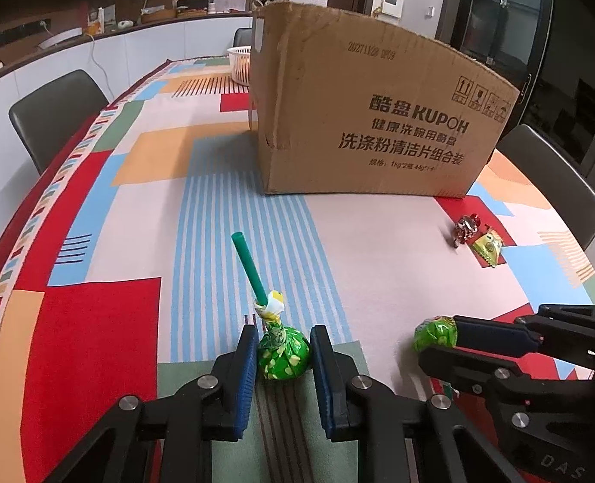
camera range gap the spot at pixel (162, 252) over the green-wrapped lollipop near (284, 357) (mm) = 59
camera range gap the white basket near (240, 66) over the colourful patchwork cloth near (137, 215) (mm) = 248
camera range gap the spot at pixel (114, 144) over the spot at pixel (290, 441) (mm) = 167
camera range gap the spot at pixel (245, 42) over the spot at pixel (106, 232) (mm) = 1081
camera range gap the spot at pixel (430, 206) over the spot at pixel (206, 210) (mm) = 46
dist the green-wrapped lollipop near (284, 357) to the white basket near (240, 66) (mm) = 523
